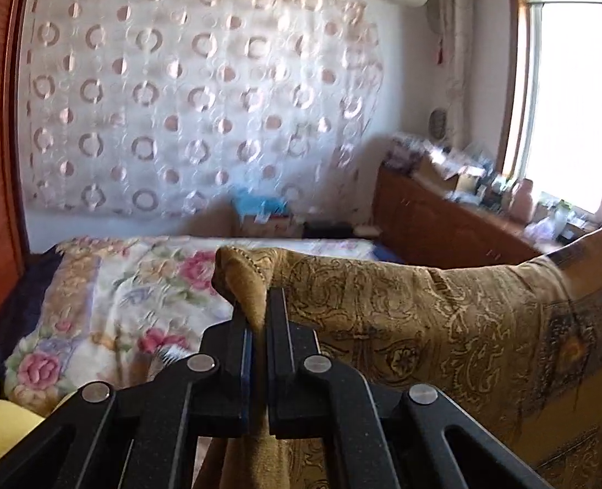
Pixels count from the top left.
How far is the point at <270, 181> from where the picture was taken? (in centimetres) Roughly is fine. 204 centimetres
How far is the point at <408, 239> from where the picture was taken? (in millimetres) 2046 millimetres
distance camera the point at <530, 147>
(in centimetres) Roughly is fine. 165 centimetres
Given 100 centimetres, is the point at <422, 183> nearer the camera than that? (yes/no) no
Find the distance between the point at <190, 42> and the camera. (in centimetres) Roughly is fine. 152 centimetres
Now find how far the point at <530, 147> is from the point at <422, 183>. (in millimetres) 749 millimetres
